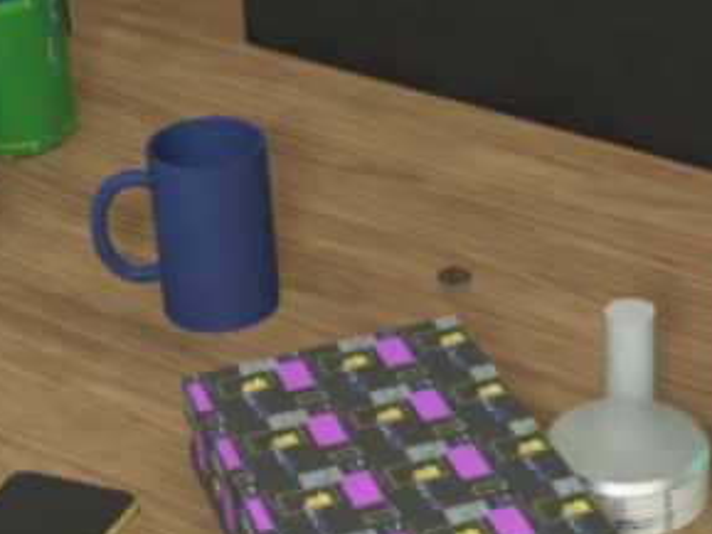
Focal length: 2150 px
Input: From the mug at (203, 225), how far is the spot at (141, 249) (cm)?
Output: That's roughly 14cm.
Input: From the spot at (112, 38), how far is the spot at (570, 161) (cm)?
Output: That's roughly 41cm.
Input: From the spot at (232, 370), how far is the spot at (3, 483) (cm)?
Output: That's roughly 13cm.
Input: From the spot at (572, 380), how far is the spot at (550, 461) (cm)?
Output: That's roughly 17cm.
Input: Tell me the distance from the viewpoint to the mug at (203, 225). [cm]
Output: 123cm or so.
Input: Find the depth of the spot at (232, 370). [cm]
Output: Its depth is about 112cm.
